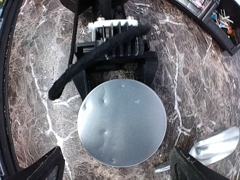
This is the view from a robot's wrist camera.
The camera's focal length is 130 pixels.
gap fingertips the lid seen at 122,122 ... 0.031 meters.
